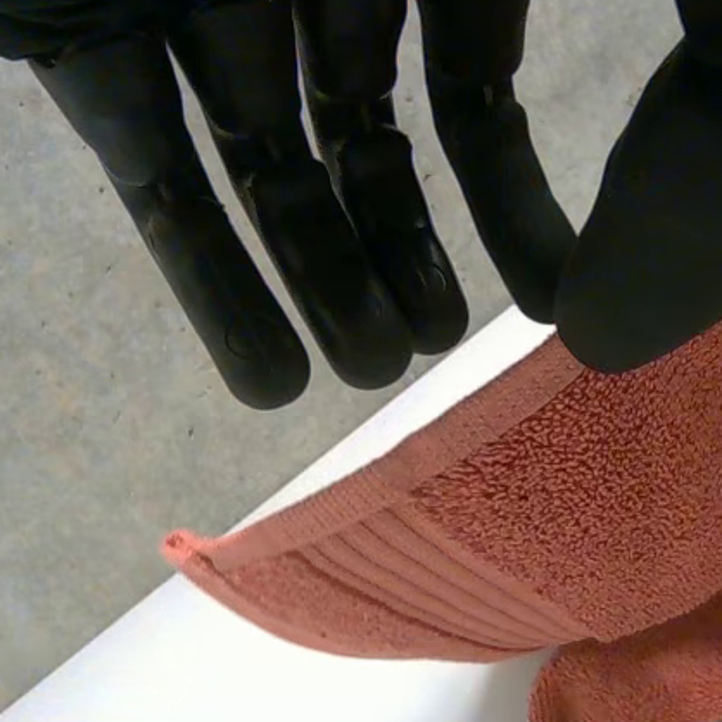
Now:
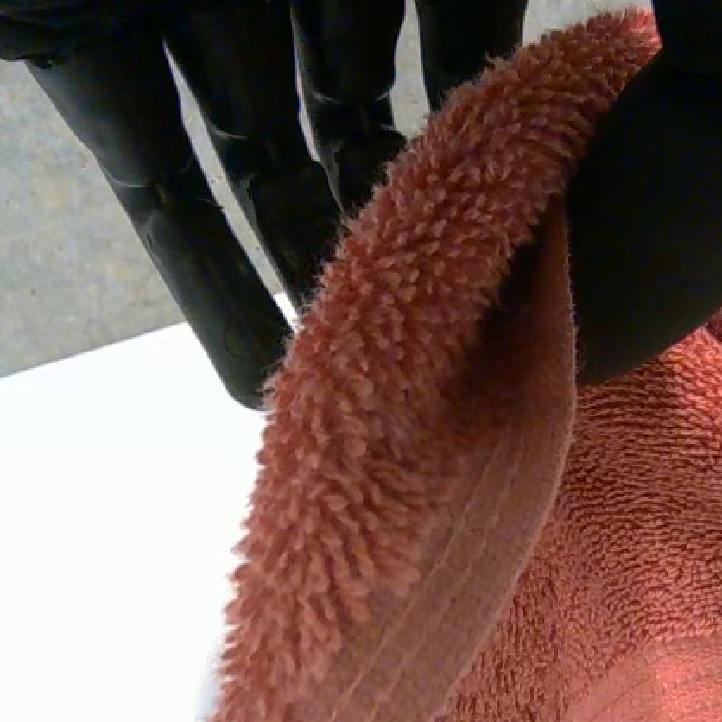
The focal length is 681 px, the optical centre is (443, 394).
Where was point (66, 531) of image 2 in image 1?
out of view
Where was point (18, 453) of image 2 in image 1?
out of view
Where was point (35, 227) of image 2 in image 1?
[55, 502]
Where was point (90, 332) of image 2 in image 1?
[138, 581]
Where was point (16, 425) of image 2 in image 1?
[100, 711]
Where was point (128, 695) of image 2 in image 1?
out of view
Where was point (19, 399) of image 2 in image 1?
[93, 679]
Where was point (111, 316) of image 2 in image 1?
[153, 558]
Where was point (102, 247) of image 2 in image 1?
[124, 496]
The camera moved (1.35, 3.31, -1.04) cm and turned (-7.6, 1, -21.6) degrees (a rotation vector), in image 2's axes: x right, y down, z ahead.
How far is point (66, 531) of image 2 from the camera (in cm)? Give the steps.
Same point in image 1: out of view, so can't triangulate
Depth ≈ 35.6 cm
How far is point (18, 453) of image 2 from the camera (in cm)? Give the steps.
Same point in image 1: out of view, so can't triangulate
Depth ≈ 46.6 cm
